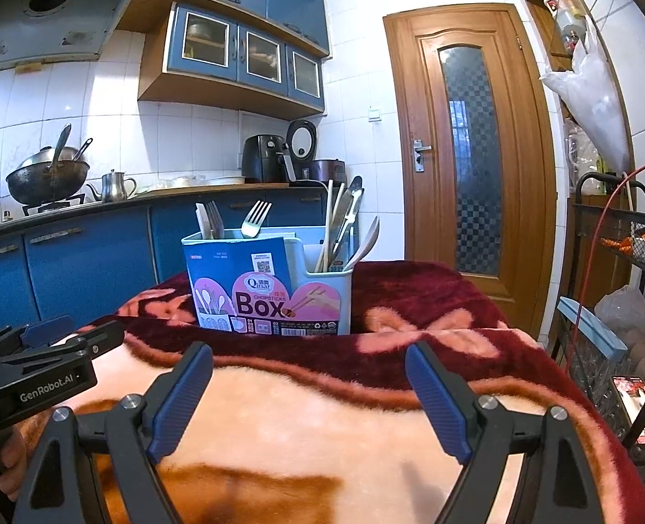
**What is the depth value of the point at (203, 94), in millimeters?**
1096mm

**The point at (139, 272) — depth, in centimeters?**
66.0cm

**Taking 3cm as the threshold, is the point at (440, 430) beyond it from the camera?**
yes

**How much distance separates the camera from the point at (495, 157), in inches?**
45.8in

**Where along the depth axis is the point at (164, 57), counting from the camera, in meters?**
0.759m

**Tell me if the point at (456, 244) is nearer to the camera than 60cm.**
no

